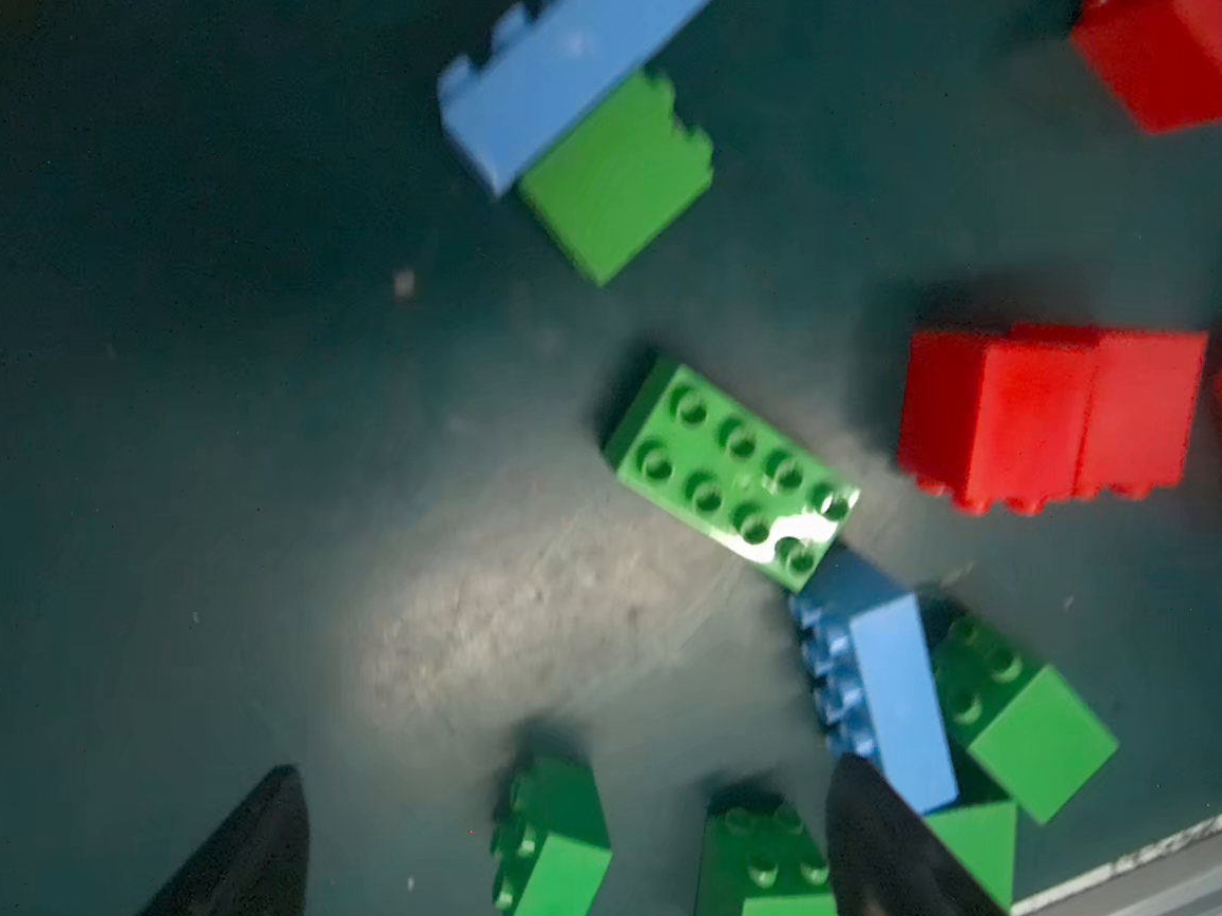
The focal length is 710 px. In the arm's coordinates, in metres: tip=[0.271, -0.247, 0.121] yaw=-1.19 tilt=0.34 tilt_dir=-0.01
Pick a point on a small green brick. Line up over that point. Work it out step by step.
Small green brick: at (1030, 731)
Going straight down, the gripper lands at: (502, 504)
Error right in the picture ≈ 0.148 m
Error up in the picture ≈ -0.060 m
Picture right, in the arm's axes = (cos(yaw), sin(yaw)) = (cos(-1.19), sin(-1.19)) = (0.372, -0.928)
Picture up, in the arm's axes = (-sin(yaw), cos(yaw)) = (0.928, 0.372)
Move = error right · picture right + error up · picture up = 0.148 · (0.372, -0.928) + (-0.060) · (0.928, 0.372) = (-0.001, -0.160) m
New position = tip + move = (0.271, -0.247) + (-0.001, -0.160) = (0.270, -0.407) m
Distance to move = √((-0.001)² + (-0.160)²) = 0.160 m
Lined up before moving (within 0.02 m)? 0.160 ≥ 0.02, so no
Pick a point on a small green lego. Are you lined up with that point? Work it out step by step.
Small green lego: at (551, 845)
Going straight down, the gripper lands at: (502, 504)
Error right in the picture ≈ 0.010 m
Error up in the picture ≈ -0.079 m
Picture right, in the arm's axes = (cos(yaw), sin(yaw)) = (cos(-1.19), sin(-1.19)) = (0.372, -0.928)
Picture up, in the arm's axes = (-sin(yaw), cos(yaw)) = (0.928, 0.372)
Move = error right · picture right + error up · picture up = 0.010 · (0.372, -0.928) + (-0.079) · (0.928, 0.372) = (-0.070, -0.039) m
New position = tip + move = (0.271, -0.247) + (-0.070, -0.039) = (0.201, -0.286) m
Distance to move = √((-0.070)² + (-0.039)²) = 0.080 m
Lined up (within 0.02 m)? 0.080 ≥ 0.02, so no
